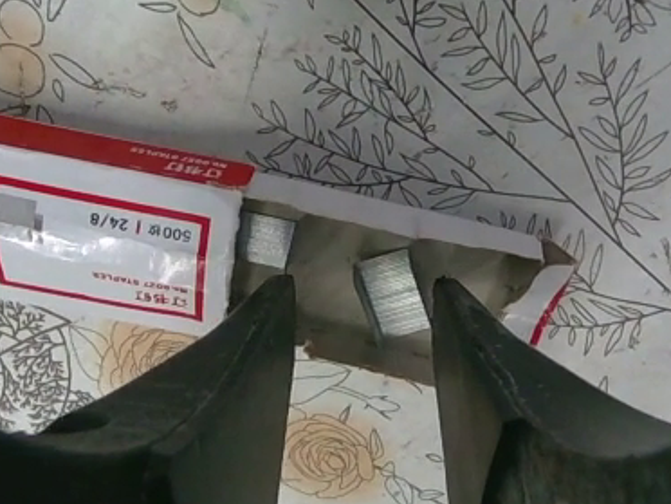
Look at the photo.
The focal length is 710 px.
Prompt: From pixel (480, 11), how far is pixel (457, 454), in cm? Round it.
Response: 8

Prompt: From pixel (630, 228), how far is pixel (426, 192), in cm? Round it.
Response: 4

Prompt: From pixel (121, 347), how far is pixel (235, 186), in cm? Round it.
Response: 6

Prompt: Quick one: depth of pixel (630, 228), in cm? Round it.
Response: 15

